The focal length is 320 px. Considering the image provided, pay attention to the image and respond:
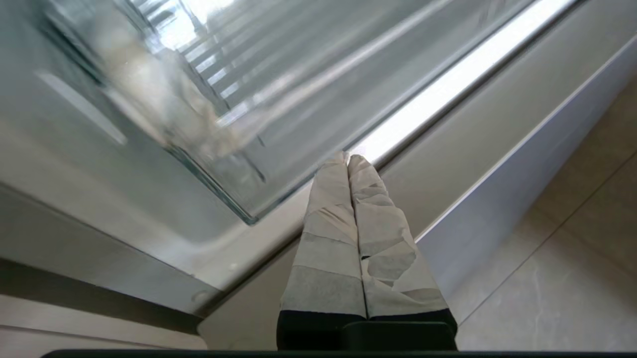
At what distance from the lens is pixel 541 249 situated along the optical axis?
92.5cm

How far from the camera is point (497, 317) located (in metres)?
0.895

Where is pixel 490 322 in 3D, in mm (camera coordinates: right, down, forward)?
(476, 393, 894)

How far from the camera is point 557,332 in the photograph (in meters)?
0.851

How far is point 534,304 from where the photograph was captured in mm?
880

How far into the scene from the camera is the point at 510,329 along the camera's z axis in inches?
34.51

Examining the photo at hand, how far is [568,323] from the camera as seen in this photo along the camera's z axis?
2.811 feet

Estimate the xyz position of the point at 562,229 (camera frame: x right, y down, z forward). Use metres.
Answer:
(0.694, 0.142, 0.926)

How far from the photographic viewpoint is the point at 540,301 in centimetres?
87.9

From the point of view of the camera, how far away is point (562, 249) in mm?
932

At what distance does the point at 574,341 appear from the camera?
826 millimetres
